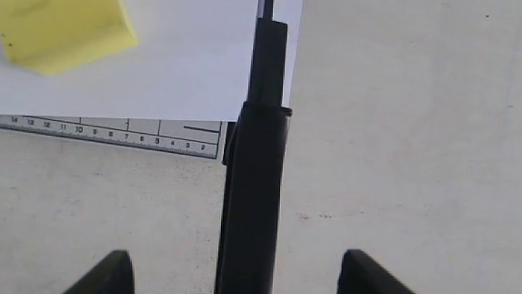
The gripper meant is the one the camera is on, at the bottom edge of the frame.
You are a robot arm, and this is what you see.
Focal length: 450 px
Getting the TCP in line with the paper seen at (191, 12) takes 2.8 cm left and 6.1 cm up.
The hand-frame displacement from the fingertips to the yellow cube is 9.0 cm left, 6.3 cm up and 14.0 cm forward.
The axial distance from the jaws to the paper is 20.5 cm.
